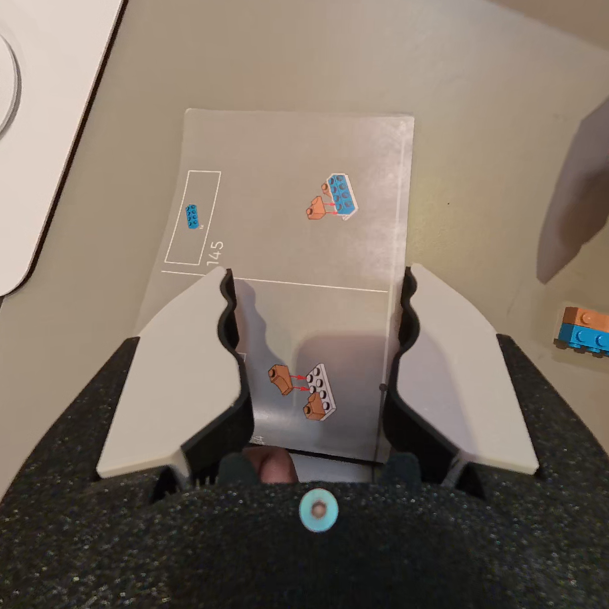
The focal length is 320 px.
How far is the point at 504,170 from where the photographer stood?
6.02 inches

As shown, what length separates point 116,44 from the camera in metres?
0.19

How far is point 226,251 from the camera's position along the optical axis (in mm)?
169

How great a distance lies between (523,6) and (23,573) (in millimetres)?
258

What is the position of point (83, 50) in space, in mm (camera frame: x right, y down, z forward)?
(-129, -150, 190)

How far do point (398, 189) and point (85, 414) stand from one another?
0.497ft

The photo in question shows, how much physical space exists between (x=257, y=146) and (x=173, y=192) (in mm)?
55

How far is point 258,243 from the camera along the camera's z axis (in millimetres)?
167

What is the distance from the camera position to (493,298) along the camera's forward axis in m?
0.16

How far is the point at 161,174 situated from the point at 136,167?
0.02 meters

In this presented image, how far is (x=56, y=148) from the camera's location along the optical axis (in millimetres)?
196

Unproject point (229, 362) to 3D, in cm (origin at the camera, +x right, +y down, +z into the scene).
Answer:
(-1.9, 1.4, 8.3)

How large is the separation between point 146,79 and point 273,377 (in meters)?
0.19

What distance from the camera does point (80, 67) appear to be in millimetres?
191

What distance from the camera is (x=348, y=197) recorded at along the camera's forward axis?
0.533ft

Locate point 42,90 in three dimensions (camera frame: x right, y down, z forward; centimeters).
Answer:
(-15.7, -12.9, 19.6)

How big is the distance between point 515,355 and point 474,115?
135mm

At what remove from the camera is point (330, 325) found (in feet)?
0.49
